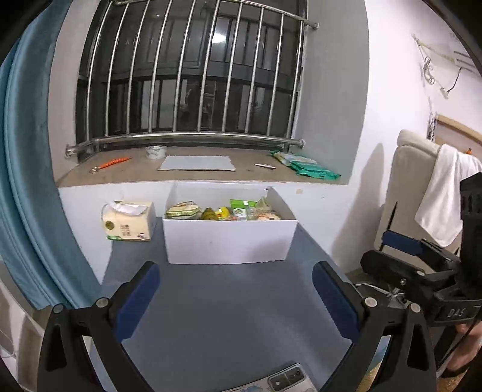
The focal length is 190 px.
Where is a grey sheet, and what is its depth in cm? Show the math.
Position in the image: (197, 163)
Edges: (162, 162), (232, 163)
Apparent span = sqrt((232 - 162)**2 + (163 - 162)**2) = 70 px
Physical span ~ 27.4 cm
Depth = focal length * physical span / apparent span = 190 * 27.4 / 70 = 74.4 cm
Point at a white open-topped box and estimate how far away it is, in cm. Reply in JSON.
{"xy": [228, 241], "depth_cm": 38.3}
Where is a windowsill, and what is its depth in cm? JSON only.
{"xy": [135, 173], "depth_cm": 54.7}
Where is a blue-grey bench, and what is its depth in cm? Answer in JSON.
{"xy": [228, 316], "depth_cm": 29.5}
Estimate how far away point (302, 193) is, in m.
0.67
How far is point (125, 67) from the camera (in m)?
0.61
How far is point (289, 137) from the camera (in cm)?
111.4
